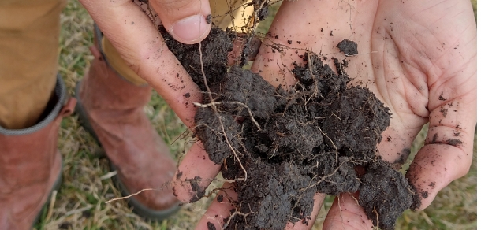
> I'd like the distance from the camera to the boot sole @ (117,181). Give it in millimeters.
914 millimetres
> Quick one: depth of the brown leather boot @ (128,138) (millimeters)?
906 millimetres
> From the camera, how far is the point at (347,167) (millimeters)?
675 millimetres
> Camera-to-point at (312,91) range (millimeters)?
692 millimetres
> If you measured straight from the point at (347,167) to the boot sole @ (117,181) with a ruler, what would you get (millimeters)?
406 millimetres
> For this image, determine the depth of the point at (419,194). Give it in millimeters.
673 millimetres
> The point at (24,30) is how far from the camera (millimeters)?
651 millimetres
